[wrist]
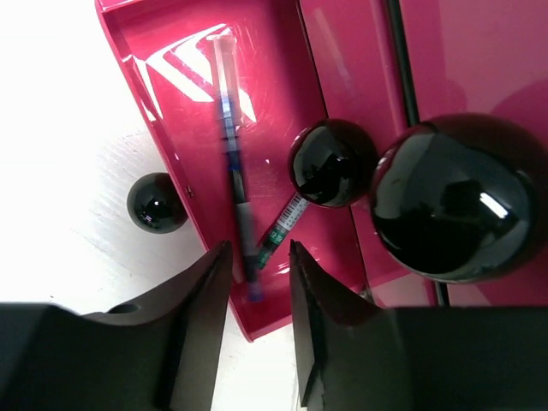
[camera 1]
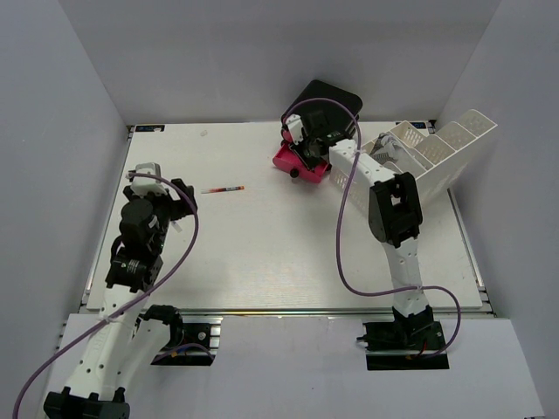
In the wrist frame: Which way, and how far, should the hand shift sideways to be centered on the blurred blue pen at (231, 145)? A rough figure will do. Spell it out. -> Left by two centimetres
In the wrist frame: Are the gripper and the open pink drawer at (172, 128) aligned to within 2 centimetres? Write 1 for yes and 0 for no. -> 0
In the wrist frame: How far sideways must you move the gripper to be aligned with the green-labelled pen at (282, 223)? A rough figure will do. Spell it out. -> Right by one centimetre
